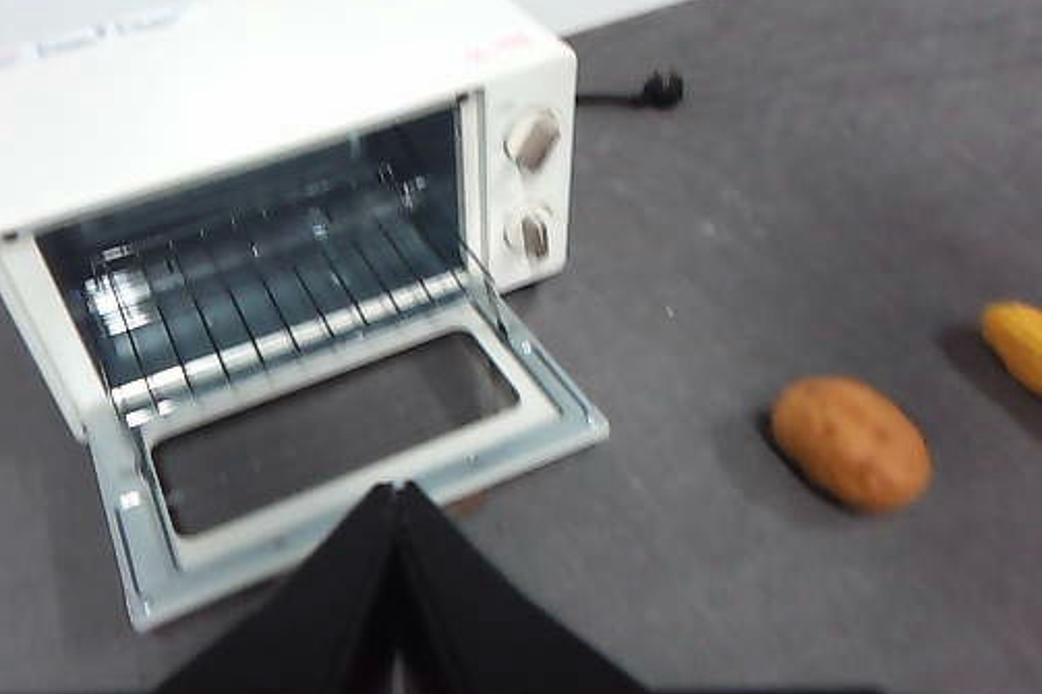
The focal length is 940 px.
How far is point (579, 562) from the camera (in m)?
0.547
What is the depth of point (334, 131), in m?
0.529
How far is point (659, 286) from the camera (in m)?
0.705
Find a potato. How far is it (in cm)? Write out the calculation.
Pixel: (856, 446)
Opposite edges: (820, 485), (886, 397)
Size in the image = √((886 − 820)² + (485 − 397)²) = 110 px
Real size ≈ 6.3 cm
Depth = focal length × real size / size in the image = 940 × 6.3 / 110 = 53.8 cm
